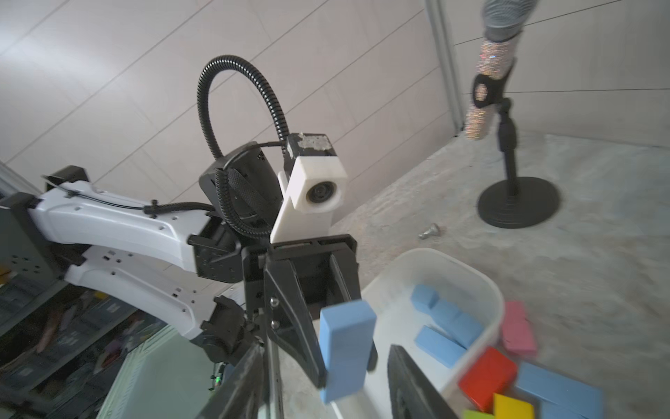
[request] Could you tell me the side and height adjustment to line the gripper up with the long matte sky-blue brick @ (552, 387)?
A: 23.7 cm to the left, 16.4 cm down
B: 23.7 cm to the right, 16.4 cm up
C: 23.7 cm to the left, 16.4 cm up
D: 23.7 cm to the right, 16.4 cm down
[reply] D: 23.7 cm to the right, 16.4 cm down
[request] How much left-right adjustment before the fingers are lined up with the white tray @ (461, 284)?
A: 20.3 cm to the right
B: 20.3 cm to the left
[reply] A: 20.3 cm to the right
[request] How far forward, along the gripper's axis, is the long matte sky-blue brick @ (552, 387) from the tips of the jaws?
A: 6.0 cm
B: 8.6 cm
[reply] B: 8.6 cm
